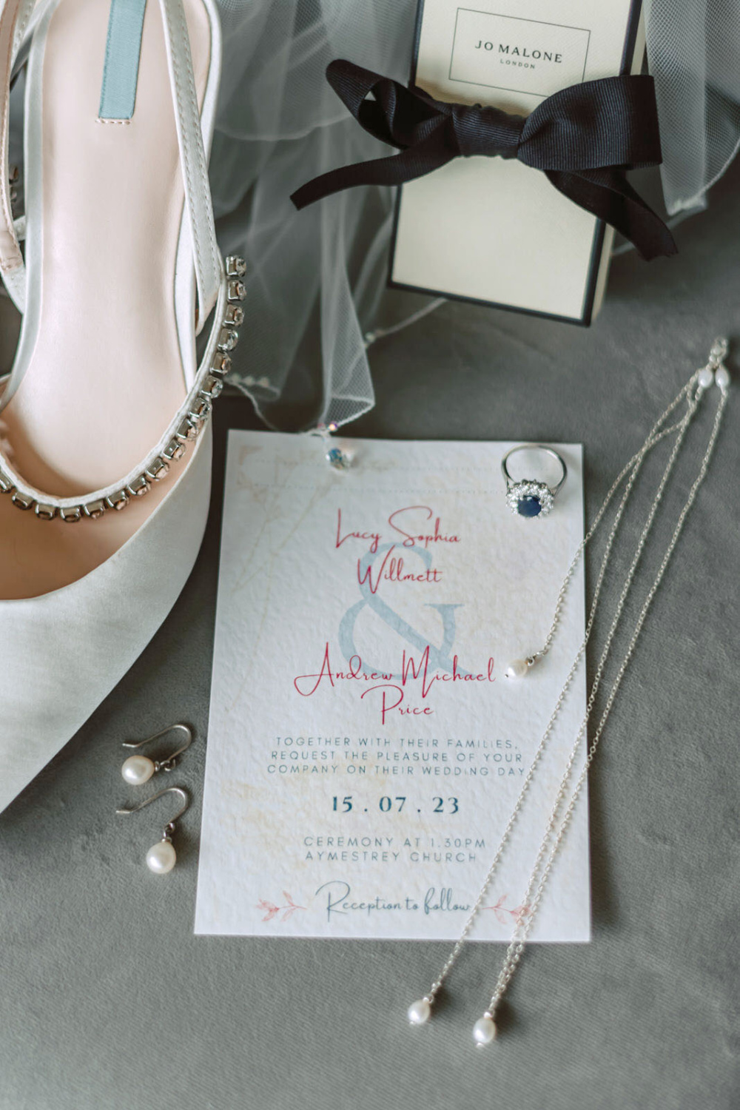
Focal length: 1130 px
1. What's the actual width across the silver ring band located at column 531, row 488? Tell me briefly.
1.7 centimetres, roughly.
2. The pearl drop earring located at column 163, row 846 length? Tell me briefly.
Around 2.5 centimetres, longest side.
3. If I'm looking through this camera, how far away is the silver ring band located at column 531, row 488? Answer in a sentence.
That's 33.5 centimetres.
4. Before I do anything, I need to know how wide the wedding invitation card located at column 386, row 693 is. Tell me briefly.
Close to 10.7 centimetres.
